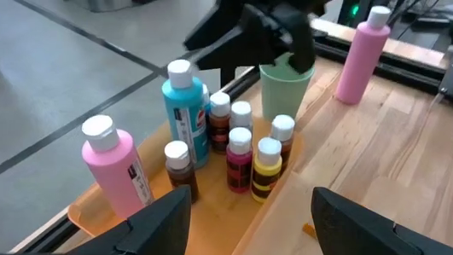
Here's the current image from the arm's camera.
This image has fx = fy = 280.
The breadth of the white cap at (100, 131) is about 1.0 inches.
